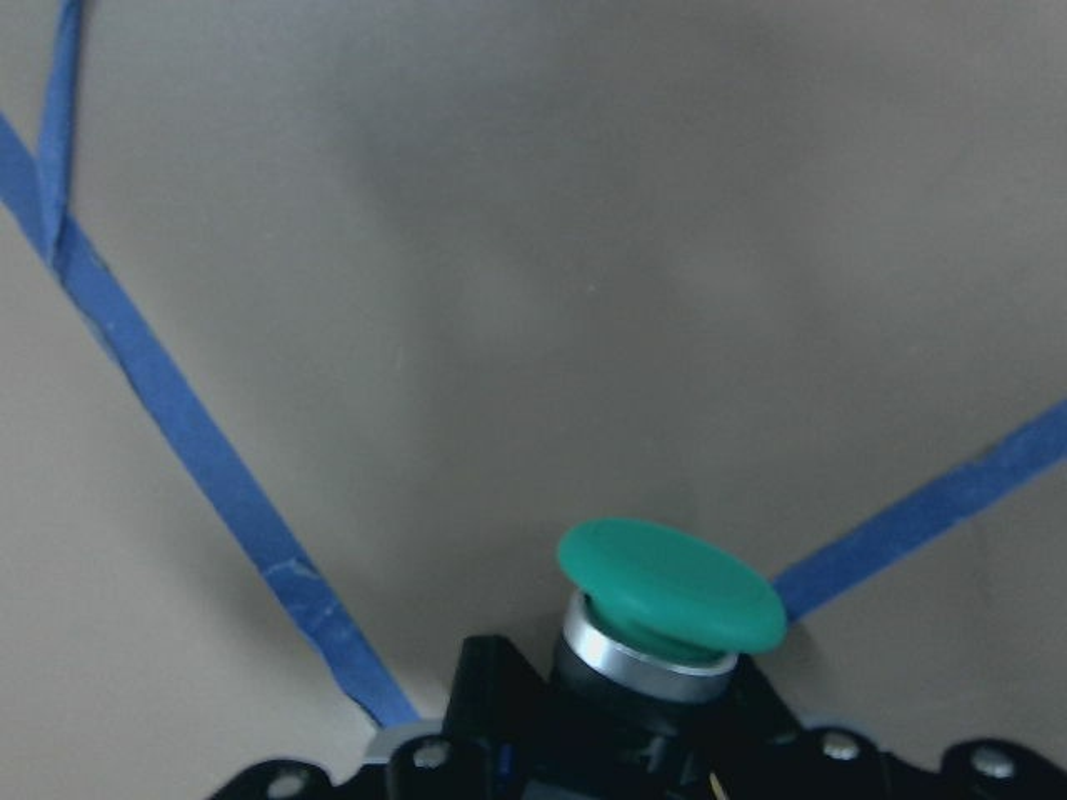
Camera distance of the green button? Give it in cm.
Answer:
About 12.3 cm
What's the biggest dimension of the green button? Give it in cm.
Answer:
About 3.9 cm
